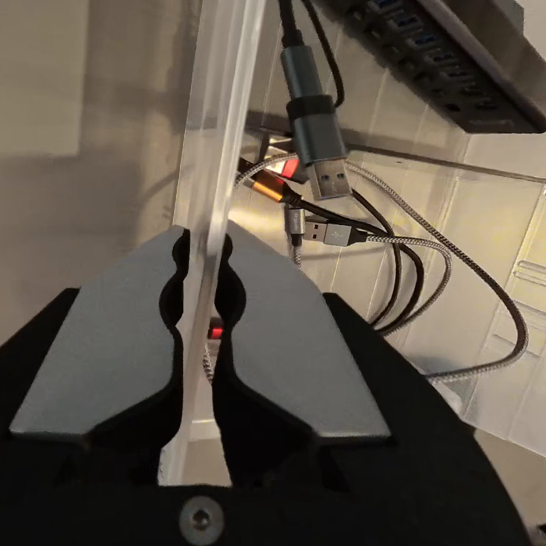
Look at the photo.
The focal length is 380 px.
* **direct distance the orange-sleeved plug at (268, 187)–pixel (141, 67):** 3.4 in
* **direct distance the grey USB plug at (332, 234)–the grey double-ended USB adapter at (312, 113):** 3.3 in
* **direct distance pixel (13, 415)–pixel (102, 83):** 6.1 in
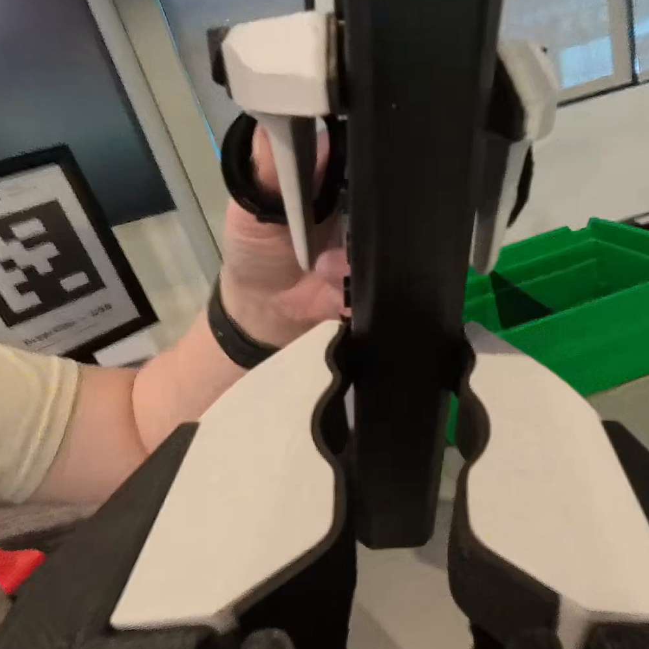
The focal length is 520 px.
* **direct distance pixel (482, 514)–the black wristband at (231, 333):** 8.7 in
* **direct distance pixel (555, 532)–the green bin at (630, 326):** 16.8 in
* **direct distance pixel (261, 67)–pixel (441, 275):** 2.0 in
